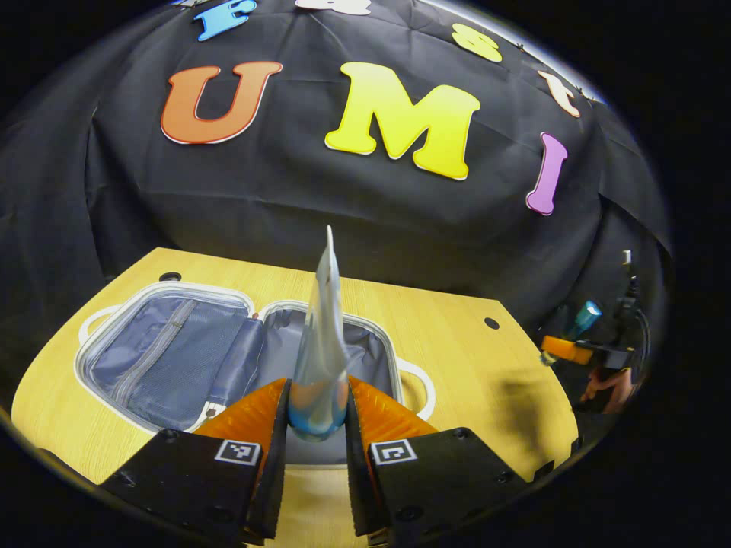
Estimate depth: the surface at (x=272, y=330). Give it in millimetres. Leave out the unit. 331
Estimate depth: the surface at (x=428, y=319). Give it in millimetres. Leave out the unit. 526
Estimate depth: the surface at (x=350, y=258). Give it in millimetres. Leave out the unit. 572
